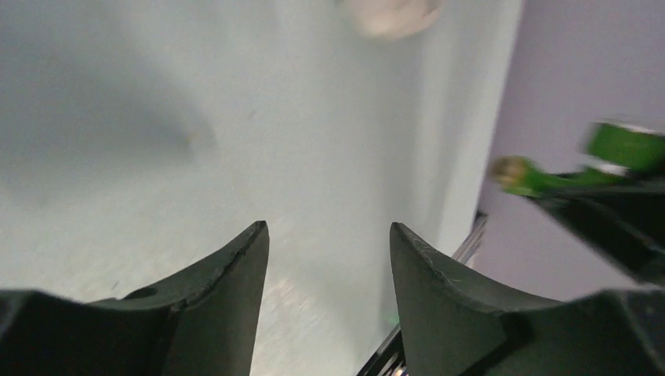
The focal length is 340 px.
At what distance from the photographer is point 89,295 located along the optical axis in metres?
0.128

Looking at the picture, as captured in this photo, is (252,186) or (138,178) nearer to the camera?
(138,178)

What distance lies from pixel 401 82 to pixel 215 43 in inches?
6.11

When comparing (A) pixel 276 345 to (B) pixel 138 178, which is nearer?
(B) pixel 138 178

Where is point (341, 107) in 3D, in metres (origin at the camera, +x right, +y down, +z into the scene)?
(0.004, -0.050, 0.208)

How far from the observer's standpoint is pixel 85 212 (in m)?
0.118

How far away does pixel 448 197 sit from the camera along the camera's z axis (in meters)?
0.438

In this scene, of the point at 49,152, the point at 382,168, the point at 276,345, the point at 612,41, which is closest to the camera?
the point at 49,152

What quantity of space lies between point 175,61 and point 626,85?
57.5cm

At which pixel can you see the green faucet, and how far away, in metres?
(540, 176), 0.226 metres

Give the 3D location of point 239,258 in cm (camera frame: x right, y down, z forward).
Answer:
(-2.9, 2.1, 10.1)

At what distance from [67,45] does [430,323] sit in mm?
131

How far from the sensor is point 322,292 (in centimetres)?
26.7

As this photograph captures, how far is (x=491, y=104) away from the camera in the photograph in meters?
0.446

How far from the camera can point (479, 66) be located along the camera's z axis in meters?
0.365

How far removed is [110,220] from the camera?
4.94 inches

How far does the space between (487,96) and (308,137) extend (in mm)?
322

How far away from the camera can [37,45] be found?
0.095 meters
